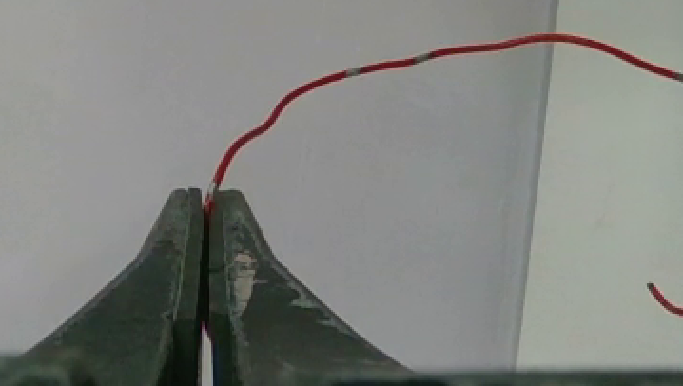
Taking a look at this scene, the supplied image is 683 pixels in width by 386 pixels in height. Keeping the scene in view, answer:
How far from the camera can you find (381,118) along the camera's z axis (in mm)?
787

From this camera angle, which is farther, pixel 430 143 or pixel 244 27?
pixel 430 143

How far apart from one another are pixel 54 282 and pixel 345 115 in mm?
301

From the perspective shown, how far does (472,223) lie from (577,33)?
8.18 inches

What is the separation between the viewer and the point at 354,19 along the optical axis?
0.773 m

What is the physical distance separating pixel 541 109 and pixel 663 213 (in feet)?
0.604

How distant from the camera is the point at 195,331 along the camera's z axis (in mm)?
90

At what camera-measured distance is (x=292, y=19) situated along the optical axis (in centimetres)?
74.4

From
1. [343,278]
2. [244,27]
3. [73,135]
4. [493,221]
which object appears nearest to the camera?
[73,135]

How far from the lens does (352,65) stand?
30.43 inches

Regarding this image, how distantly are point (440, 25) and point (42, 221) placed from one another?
42.1cm

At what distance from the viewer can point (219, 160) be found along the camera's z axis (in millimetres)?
718

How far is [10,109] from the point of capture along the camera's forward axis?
63.0cm

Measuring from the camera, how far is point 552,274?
807mm

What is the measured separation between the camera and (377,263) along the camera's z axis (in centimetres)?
79.0

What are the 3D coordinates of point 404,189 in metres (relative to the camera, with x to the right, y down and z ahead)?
(0.056, -0.005, 0.800)

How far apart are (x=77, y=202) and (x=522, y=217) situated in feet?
1.427

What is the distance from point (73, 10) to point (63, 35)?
2.3 cm

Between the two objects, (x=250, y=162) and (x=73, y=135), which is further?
(x=250, y=162)

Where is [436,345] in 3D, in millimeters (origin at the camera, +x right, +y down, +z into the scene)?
(86, 142, 820)

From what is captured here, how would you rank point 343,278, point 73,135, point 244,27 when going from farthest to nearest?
1. point 343,278
2. point 244,27
3. point 73,135

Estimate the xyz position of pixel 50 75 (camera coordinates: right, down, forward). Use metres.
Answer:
(-0.239, -0.096, 0.644)
